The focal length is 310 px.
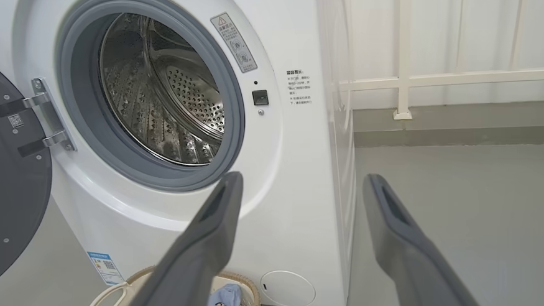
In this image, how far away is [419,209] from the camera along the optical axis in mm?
852

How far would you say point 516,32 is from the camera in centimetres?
93.7

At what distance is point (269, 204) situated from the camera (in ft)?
1.635

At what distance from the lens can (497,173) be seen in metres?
0.933

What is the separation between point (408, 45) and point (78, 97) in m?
1.014

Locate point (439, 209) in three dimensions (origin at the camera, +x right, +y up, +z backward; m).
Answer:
(0.468, -0.159, -0.841)

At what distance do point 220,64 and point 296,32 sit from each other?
0.120 meters

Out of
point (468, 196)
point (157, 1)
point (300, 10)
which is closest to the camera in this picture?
point (300, 10)

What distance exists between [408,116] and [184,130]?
85.6 centimetres

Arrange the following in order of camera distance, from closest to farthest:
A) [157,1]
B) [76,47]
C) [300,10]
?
[300,10] < [157,1] < [76,47]

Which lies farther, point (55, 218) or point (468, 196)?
point (55, 218)

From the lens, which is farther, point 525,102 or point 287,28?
point 525,102

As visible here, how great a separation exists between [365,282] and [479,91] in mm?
955

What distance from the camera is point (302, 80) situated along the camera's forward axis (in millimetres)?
379

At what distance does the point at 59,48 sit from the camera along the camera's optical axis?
480mm

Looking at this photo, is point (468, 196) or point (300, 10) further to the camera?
point (468, 196)

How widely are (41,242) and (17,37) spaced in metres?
0.768

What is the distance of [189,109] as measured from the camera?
2.802ft

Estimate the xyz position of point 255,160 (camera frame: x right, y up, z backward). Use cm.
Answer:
(-2.6, -1.1, -48.4)

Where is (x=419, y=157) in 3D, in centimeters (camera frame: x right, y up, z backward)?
(54.1, -1.7, -110.0)

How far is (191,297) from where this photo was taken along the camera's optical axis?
6.4 centimetres

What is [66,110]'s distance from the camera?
0.537 metres

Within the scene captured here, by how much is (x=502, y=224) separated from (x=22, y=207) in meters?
1.030
